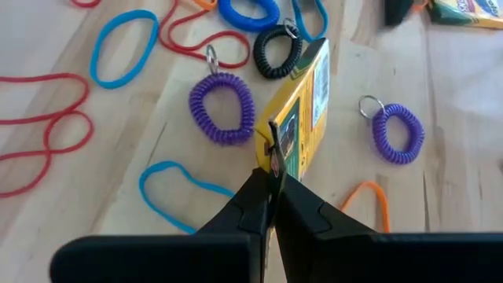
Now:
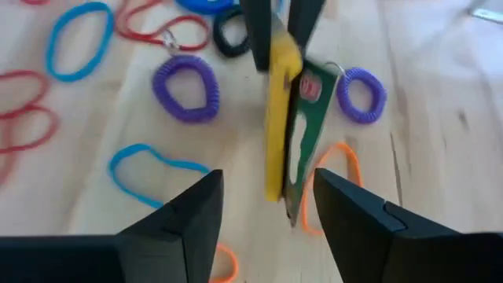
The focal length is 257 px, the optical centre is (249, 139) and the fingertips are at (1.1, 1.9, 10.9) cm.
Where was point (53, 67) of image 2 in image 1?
[97, 73]
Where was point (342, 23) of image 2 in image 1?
[383, 53]
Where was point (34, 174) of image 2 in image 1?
[68, 179]
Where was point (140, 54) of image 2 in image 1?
[180, 67]
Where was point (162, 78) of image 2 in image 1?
[199, 95]
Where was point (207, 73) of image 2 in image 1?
[244, 94]
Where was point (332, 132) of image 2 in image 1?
[363, 168]
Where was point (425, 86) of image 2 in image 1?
[465, 127]
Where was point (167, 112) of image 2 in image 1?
[201, 130]
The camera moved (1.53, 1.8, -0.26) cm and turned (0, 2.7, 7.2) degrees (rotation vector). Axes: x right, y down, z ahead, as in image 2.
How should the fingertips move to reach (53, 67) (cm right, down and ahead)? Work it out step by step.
Match in image 1: (97, 73)
Lens distortion: small
Corrected for the turn = (97, 73) rotated by (0, -2.7, -7.2) degrees = (73, 92)
Parallax in y = 92 - 67 = 25 px
Pixels from centre = 92 - 139 = -47 px
Depth = (focal length * move down - pixels from centre * move ahead) / parallax = (257 * 1.8 - (-47) * (-0.26)) / 25 = (462.6 - 12.22) / 25 = 450.38 / 25 = 18.0 cm
Right of the camera ~ -13.9 cm
Down from the camera ~ -5.1 cm
Offset = (right, down, depth) - fingertips = (-13.9, -5.1, 18.0) - (1.1, 1.9, 10.9) = (-15.0, -7.0, 7.1) cm
Would closing now pinch that exact spot? no
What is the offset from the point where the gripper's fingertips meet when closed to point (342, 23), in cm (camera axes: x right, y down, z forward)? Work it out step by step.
Match in image 1: (383, 53)
Lens distortion: small
Corrected for the turn = (383, 53) rotated by (0, -2.7, -7.2) degrees = (357, 40)
Parallax in y = 40 - 23 = 17 px
Pixels from centre = 40 - 139 = -99 px
Depth = (focal length * move down - pixels from centre * move ahead) / parallax = (257 * 1.8 - (-99) * (-0.26)) / 17 = (462.6 - 25.74) / 17 = 436.86 / 17 = 25.7 cm
Right of the camera ~ 9.4 cm
Down from the camera ~ -11.8 cm
Offset = (right, down, depth) - fingertips = (9.4, -11.8, 25.7) - (1.1, 1.9, 10.9) = (8.3, -13.7, 14.8) cm
Would closing now pinch that exact spot? no
